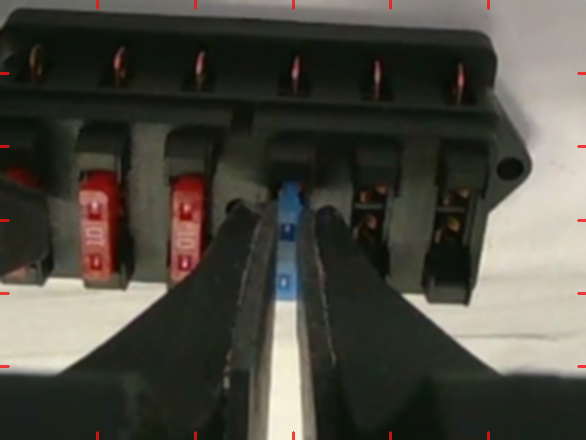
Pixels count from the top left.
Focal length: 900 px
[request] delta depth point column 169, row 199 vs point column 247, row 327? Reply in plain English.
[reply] How much farther point column 169, row 199 is than point column 247, row 327 from the camera: 7.1 centimetres.
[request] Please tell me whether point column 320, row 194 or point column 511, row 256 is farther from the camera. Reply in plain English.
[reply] Between point column 320, row 194 and point column 511, row 256, the greater distance from the camera belongs to point column 511, row 256.
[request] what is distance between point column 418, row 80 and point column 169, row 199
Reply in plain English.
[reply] The real-world distance between point column 418, row 80 and point column 169, row 199 is approximately 5.1 centimetres.
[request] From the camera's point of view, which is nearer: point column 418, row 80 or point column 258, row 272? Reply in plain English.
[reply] Looking at point column 418, row 80 and point column 258, row 272, the camera sits closer to point column 258, row 272.
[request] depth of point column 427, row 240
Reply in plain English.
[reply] From the viewpoint of this photo, point column 427, row 240 is 16.8 centimetres away.
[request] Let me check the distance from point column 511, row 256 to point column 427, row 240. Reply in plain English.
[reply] The Euclidean distance from point column 511, row 256 to point column 427, row 240 measures 4.2 centimetres.
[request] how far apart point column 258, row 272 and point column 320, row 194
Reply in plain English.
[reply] Point column 320, row 194 lies at a distance from point column 258, row 272 of about 5.0 centimetres.
